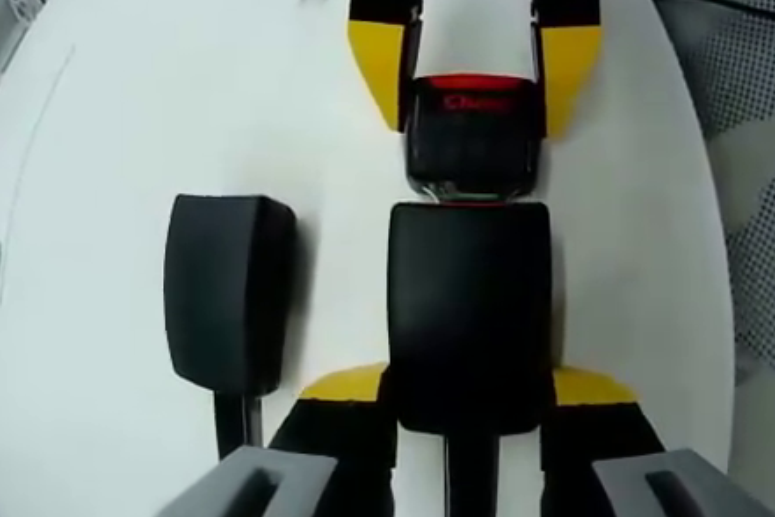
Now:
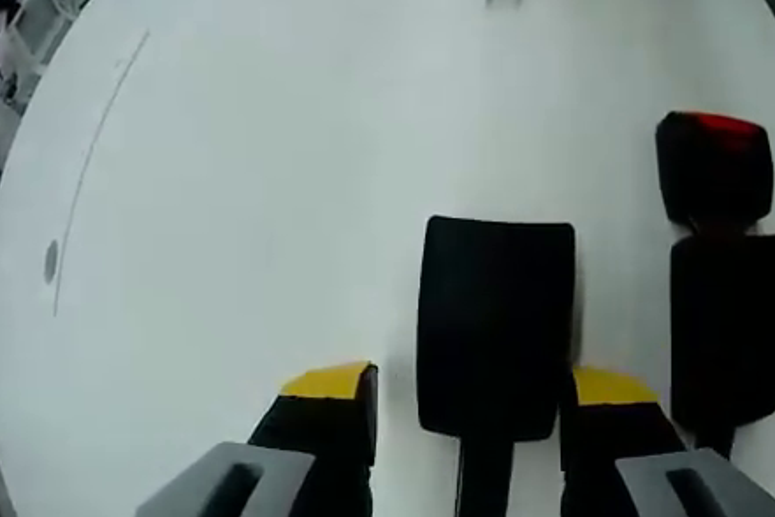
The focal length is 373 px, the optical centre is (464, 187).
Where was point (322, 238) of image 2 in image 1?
[148, 211]
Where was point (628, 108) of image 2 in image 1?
hidden
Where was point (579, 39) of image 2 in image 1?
hidden
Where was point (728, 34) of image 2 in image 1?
out of view
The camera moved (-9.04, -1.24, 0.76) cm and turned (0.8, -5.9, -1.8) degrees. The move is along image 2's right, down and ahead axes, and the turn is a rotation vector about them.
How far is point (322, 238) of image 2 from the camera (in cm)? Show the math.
Same point in image 1: (148, 211)
Lens distortion: too large to triangulate
Depth by eye: about 15.4 cm
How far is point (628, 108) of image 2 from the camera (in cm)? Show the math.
Same point in image 1: hidden, so can't triangulate
Depth by eye: about 16.3 cm
